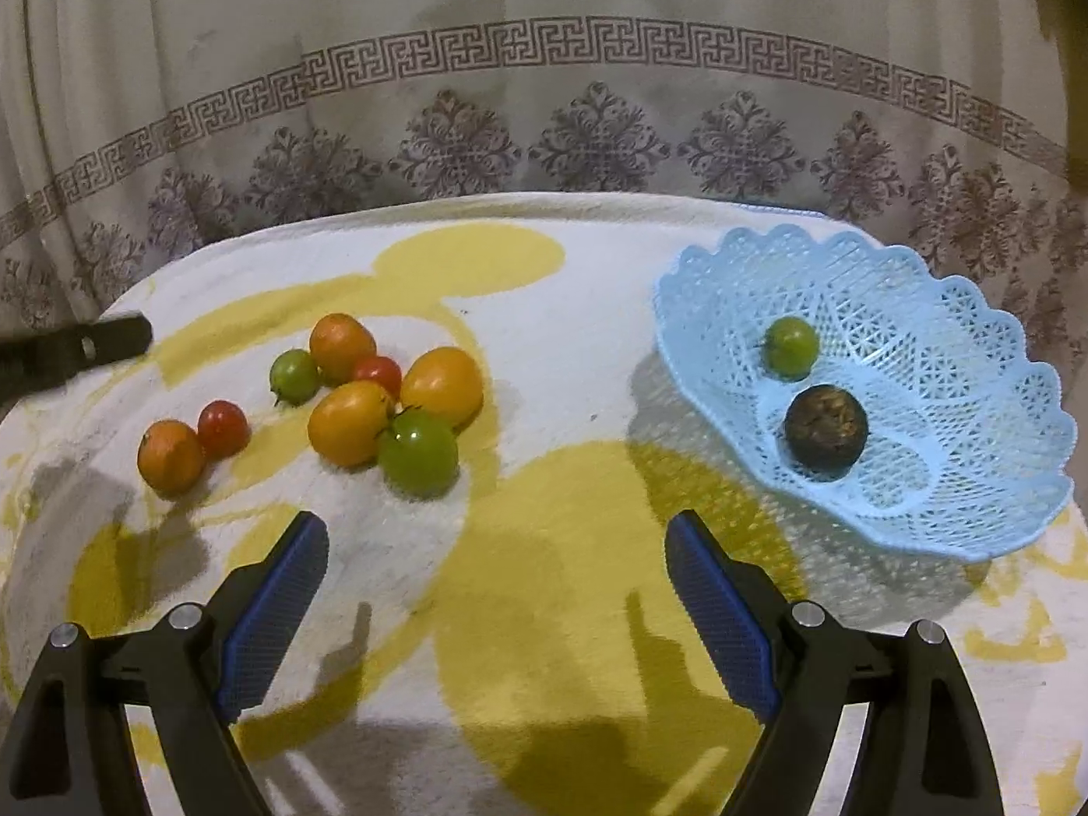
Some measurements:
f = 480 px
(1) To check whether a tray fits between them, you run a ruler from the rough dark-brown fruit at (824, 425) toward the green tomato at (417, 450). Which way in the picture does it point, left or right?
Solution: left
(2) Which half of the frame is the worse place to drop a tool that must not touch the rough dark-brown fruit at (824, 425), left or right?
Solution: right
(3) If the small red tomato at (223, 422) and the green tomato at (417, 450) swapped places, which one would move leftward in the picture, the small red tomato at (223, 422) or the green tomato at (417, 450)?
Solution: the green tomato
